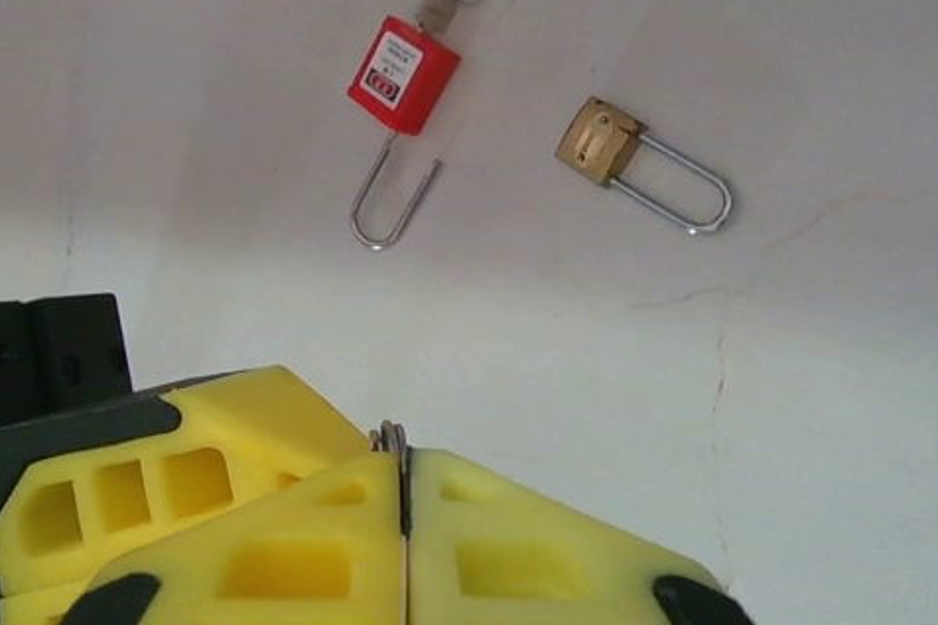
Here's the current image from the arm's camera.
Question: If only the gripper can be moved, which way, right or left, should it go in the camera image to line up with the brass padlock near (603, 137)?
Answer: Right

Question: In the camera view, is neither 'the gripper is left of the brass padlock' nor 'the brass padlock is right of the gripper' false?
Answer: Yes

